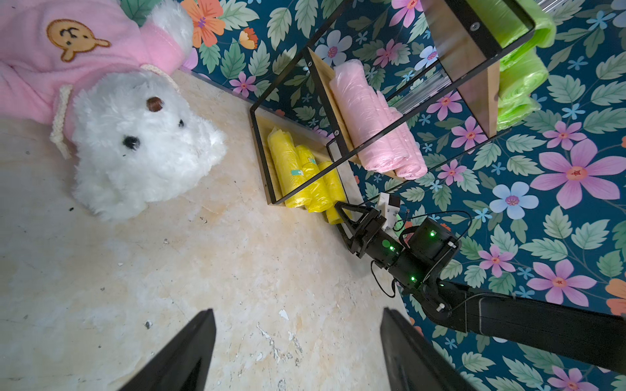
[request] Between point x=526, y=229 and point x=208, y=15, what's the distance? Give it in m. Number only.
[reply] 0.834
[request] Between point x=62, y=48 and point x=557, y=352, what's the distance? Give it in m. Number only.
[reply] 0.605
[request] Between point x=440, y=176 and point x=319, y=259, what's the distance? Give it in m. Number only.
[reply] 0.497
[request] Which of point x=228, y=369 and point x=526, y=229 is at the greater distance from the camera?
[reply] point x=526, y=229
